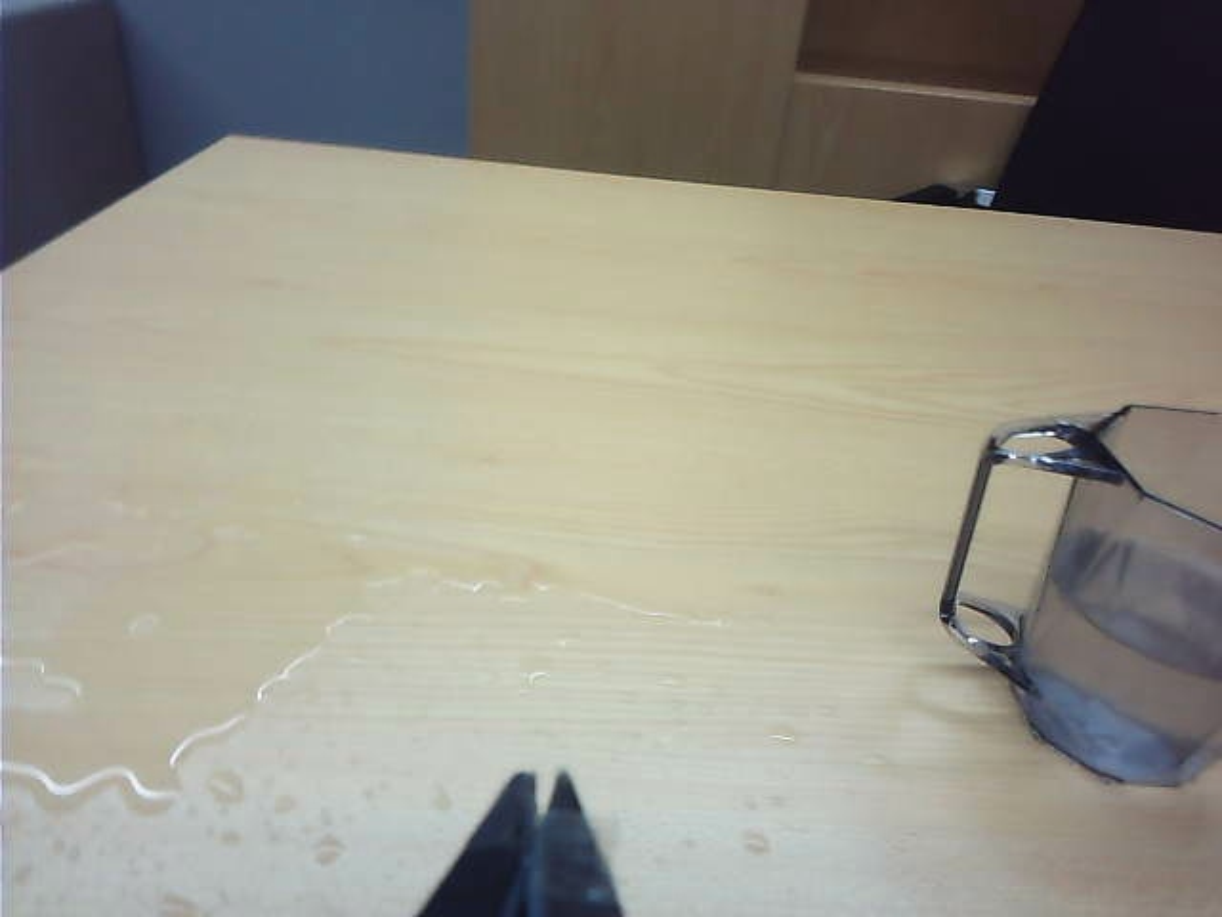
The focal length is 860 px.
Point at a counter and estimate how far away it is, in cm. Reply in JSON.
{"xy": [575, 344], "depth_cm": 52.4}
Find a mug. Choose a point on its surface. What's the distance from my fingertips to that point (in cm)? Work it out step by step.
Where the fingertips would meet: pixel (542, 808), depth ~ 9.5 cm
Mug: pixel (1106, 595), depth ~ 25.5 cm
Forward = object depth - fingertip depth = 25.5 - 9.5 = 16.0 cm
Right of the fingertips ~ 14.9 cm
Down from the fingertips ~ 0.1 cm
Straight-line distance = sqrt(forward**2 + right**2 + down**2) = sqrt(16.0**2 + 14.9**2 + 0.1**2) = 21.9 cm
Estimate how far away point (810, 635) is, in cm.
32.7
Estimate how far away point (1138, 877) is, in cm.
25.3
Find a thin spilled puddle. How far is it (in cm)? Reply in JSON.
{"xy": [231, 690], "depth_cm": 28.2}
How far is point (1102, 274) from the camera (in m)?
0.732
